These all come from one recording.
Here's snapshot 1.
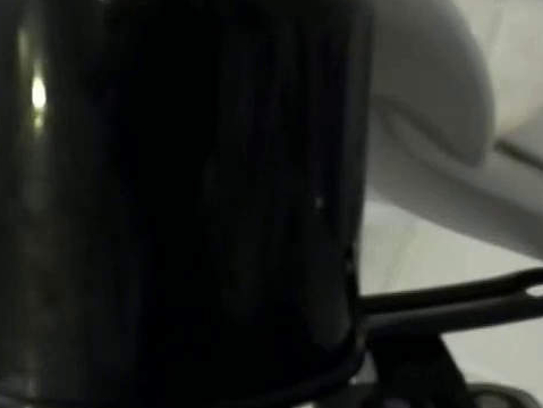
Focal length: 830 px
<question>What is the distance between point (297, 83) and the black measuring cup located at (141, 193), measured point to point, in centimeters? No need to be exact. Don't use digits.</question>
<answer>three centimetres</answer>
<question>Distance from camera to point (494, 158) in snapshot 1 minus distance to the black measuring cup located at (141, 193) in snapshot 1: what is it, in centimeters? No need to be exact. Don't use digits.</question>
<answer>six centimetres</answer>
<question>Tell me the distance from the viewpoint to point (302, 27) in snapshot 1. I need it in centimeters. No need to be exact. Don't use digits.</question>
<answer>twelve centimetres</answer>
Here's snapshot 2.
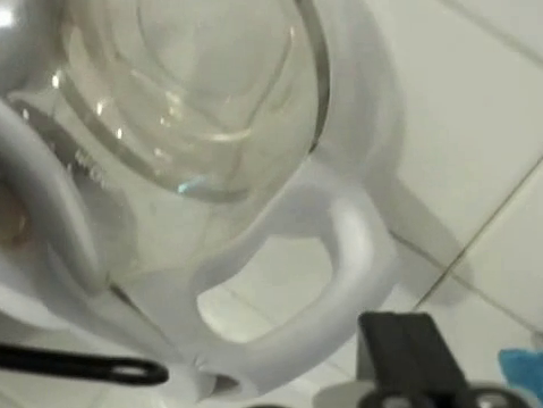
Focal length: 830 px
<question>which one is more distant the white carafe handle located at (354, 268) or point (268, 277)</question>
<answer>point (268, 277)</answer>
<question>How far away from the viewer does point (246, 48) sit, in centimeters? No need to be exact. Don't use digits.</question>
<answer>thirty-six centimetres</answer>
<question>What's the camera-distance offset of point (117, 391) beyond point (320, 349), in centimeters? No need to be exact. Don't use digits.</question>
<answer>fourteen centimetres</answer>
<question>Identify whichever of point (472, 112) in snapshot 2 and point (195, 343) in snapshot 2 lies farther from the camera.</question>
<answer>point (472, 112) in snapshot 2</answer>
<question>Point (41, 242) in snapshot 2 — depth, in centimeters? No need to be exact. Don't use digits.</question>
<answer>twenty-seven centimetres</answer>
